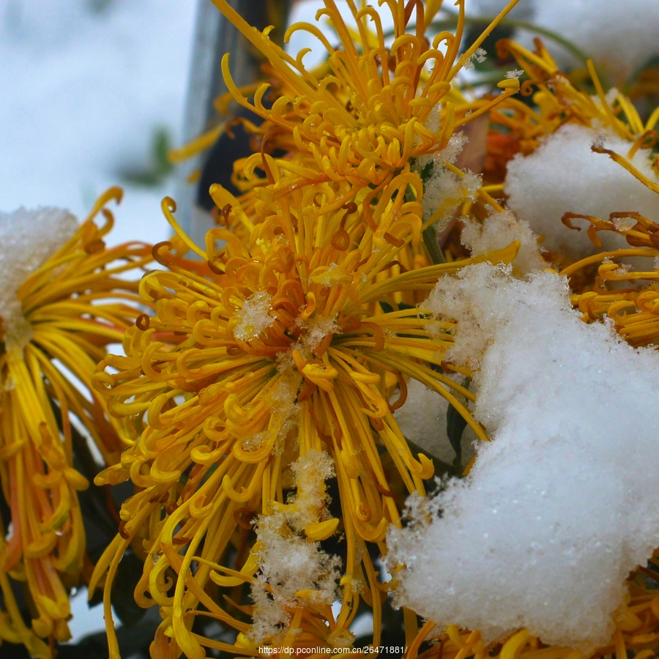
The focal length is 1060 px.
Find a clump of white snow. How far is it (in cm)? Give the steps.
Pixel: (293, 553)
Opposite edges: (274, 638), (317, 450)
Span in the image = √((317 − 274)² + (638 − 450)²) = 193 px
Physical span ≈ 5.8 cm
Depth = focal length × physical span / span in the image = 1060 × 5.8 / 193 = 31.9 cm
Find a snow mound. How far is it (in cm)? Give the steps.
Pixel: (503, 238)
Opposite edges: (462, 221), (546, 263)
Span in the image = √((546 − 462)² + (263 − 221)²) = 94 px
Physical span ≈ 3.2 cm
Depth = focal length × physical span / span in the image = 1060 × 3.2 / 94 = 36.1 cm
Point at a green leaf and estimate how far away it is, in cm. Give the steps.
Pixel: (456, 427)
Opposite edges: (454, 464), (466, 378)
Span in the image = √((466 − 454)² + (464 − 378)²) = 87 px
Physical span ≈ 2.8 cm
Depth = focal length × physical span / span in the image = 1060 × 2.8 / 87 = 34.1 cm
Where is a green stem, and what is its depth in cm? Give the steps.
Pixel: (433, 244)
Opposite edges: (427, 227), (438, 263)
Span in the image = √((438 − 427)² + (263 − 227)²) = 38 px
Physical span ≈ 1.3 cm
Depth = focal length × physical span / span in the image = 1060 × 1.3 / 38 = 36.3 cm
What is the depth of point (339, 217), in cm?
34.6
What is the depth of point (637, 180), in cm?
38.7
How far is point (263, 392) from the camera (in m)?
0.34
